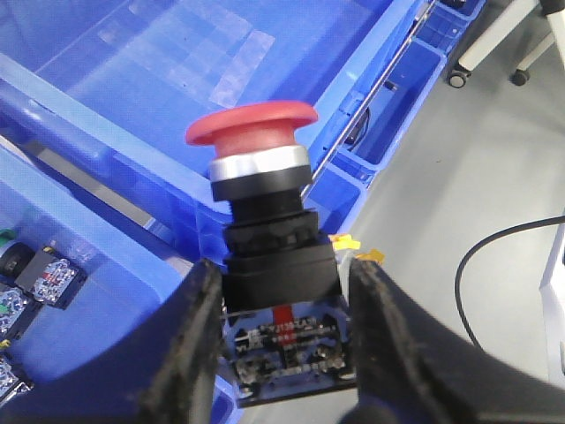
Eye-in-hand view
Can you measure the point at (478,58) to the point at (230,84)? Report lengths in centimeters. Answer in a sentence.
The vector from the point at (478,58) to the point at (230,84) has a length of 128.4cm.
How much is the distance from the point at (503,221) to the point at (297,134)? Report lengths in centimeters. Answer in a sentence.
The point at (297,134) lies at a distance from the point at (503,221) of about 127.6cm.
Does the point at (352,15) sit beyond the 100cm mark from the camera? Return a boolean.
False
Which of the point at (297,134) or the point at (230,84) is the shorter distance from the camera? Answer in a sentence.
Between the point at (297,134) and the point at (230,84), the one more in the foreground is the point at (297,134).
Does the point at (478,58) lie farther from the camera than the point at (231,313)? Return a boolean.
True
